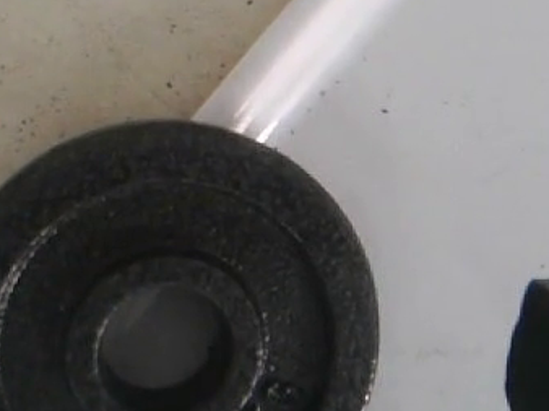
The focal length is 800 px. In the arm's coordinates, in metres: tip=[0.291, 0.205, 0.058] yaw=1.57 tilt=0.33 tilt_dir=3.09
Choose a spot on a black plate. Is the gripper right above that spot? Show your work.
Black plate: pixel (159, 341)
Going straight down, the gripper lands at: (176, 276)
Error right in the picture: about -0.003 m
Error up in the picture: about -0.018 m
Picture right, in the arm's axes = (cos(yaw), sin(yaw)) = (cos(1.57), sin(1.57)) = (0.001, 1.000)
Picture up, in the arm's axes = (-sin(yaw), cos(yaw)) = (-1.000, 0.001)
Move = error right * picture right + error up * picture up = -0.003 * (0.001, 1.000) + (-0.018) * (-1.000, 0.001) = (0.018, -0.003) m
Goal = tip + move = (0.291, 0.205) + (0.018, -0.003) = (0.309, 0.202) m
Length of the move = sqrt(0.018^2 + (-0.003)^2) = 0.018 m
Lined up (within 0.02 m)? 0.018 < 0.02, so yes
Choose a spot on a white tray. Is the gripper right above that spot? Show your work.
White tray: pixel (515, 88)
Going straight down, the gripper lands at: (176, 276)
Error right in the picture: about 0.079 m
Error up in the picture: about 0.039 m
Picture right, in the arm's axes = (cos(yaw), sin(yaw)) = (cos(1.57), sin(1.57)) = (0.001, 1.000)
Picture up, in the arm's axes = (-sin(yaw), cos(yaw)) = (-1.000, 0.001)
Move = error right * picture right + error up * picture up = 0.079 * (0.001, 1.000) + 0.039 * (-1.000, 0.001) = (-0.039, 0.079) m
Goal = tip + move = (0.291, 0.205) + (-0.039, 0.079) = (0.252, 0.284) m
Length of the move = sqrt((-0.039)^2 + 0.079^2) = 0.088 m
Lined up (within 0.02 m)? 0.088 >= 0.02, so no
